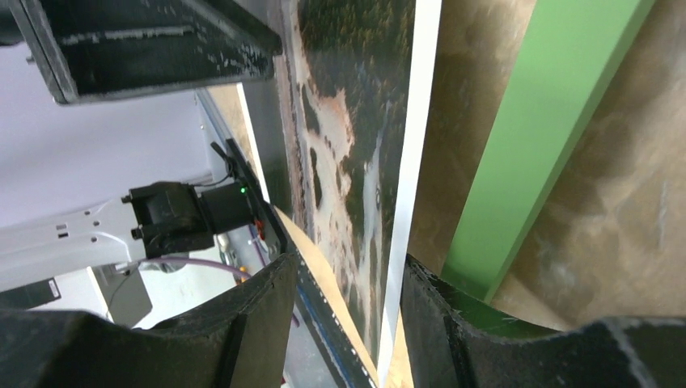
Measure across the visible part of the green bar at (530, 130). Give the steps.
Actual size ≈ 2.1 cm
Edge pixels: (497, 113), (570, 152)
Apparent size = sqrt((570 - 497)^2 + (152 - 113)^2) = 83 px
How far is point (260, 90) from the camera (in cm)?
30.9
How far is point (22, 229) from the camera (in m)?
0.349
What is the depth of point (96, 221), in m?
0.376
